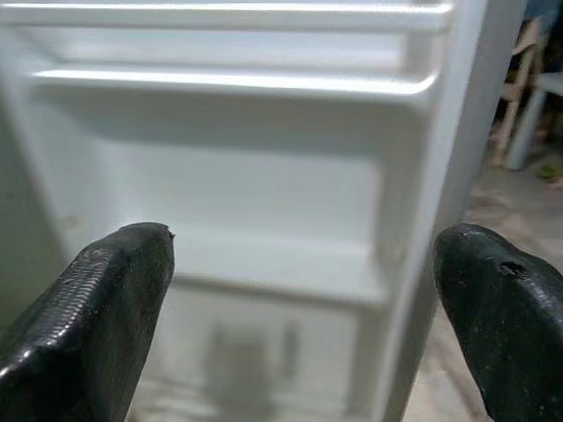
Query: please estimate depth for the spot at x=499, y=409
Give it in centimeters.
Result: 7.4 cm.
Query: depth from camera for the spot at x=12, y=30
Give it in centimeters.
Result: 36.4 cm.
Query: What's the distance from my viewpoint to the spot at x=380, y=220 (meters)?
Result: 0.431 m.
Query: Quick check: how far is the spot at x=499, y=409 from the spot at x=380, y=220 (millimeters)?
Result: 363 mm.
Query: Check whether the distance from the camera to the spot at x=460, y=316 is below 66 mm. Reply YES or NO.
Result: NO.
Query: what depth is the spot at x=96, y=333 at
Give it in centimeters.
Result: 6.2 cm.
